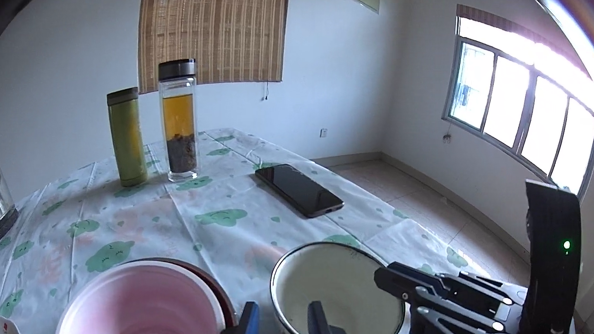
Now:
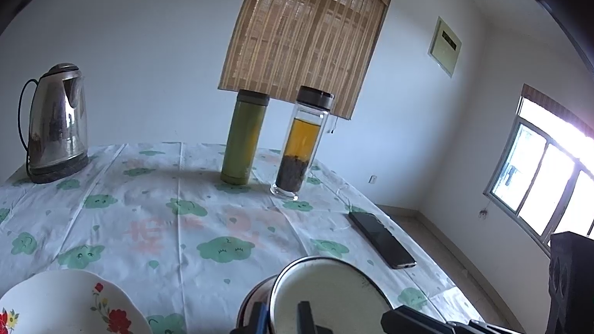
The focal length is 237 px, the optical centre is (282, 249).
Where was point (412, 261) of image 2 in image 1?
[338, 203]
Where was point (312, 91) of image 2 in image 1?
[171, 64]
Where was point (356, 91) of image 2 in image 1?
[279, 51]
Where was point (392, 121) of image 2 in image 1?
[327, 71]
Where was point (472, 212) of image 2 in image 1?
[435, 139]
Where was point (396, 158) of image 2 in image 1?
[341, 105]
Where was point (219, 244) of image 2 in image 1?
[104, 252]
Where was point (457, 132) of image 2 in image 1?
[399, 66]
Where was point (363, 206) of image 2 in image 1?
[279, 159]
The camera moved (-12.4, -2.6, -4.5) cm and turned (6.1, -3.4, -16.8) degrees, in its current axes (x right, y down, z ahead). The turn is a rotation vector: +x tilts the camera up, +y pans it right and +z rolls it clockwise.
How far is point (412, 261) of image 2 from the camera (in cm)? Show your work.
In image 1: (338, 203)
Lens distortion: too large to triangulate
Estimated depth ≈ 38.8 cm
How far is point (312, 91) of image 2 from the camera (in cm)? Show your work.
In image 1: (171, 64)
Lens distortion: too large to triangulate
Estimated depth ≈ 33.1 cm
